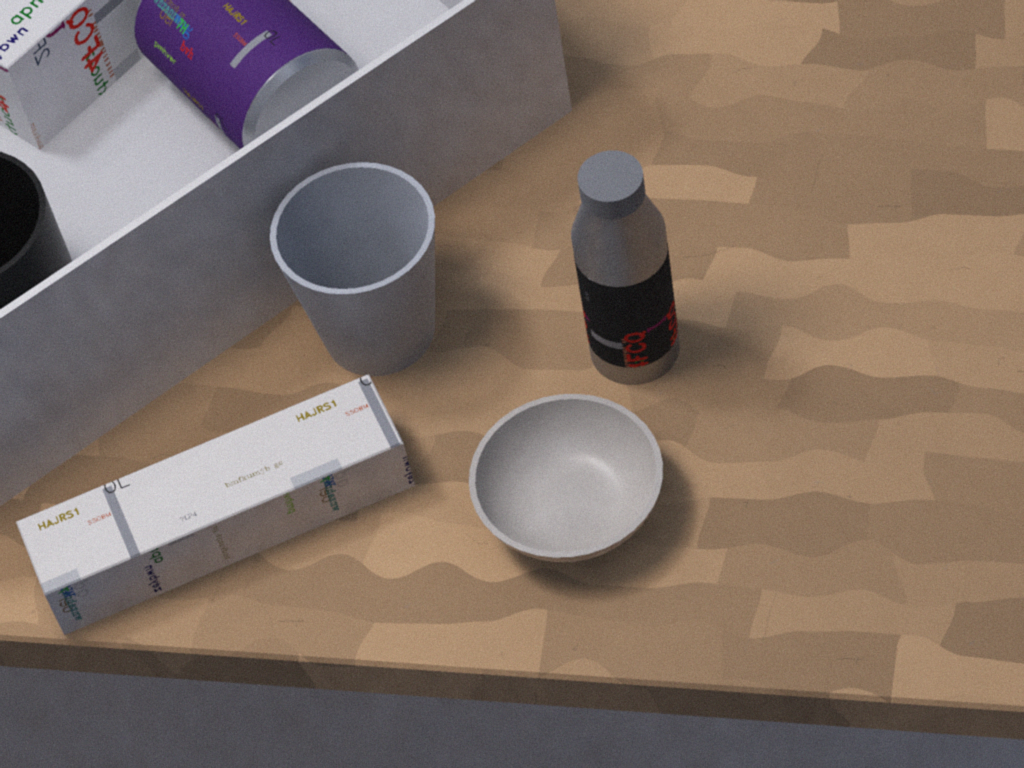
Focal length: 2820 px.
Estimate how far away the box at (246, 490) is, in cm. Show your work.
Real size ~ 18.1 cm
Edges: (38, 579), (395, 428)
Apparent size = sqrt((395 - 38)**2 + (579 - 428)**2) = 388 px
Depth = focal length * real size / apparent size = 2820 * 18.1 / 388 = 131.6 cm
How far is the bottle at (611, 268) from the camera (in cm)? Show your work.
Real size ~ 4.3 cm
Edges: (577, 273), (669, 261)
Apparent size = sqrt((669 - 577)**2 + (273 - 261)**2) = 93 px
Depth = focal length * real size / apparent size = 2820 * 4.3 / 93 = 130.4 cm
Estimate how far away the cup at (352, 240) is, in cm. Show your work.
Real size ~ 10.5 cm
Edges: (352, 163), (352, 372)
Apparent size = 372 - 163 = 209 px
Depth = focal length * real size / apparent size = 2820 * 10.5 / 209 = 141.7 cm
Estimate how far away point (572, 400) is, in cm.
134.6
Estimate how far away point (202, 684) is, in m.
2.33
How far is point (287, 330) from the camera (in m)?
1.43
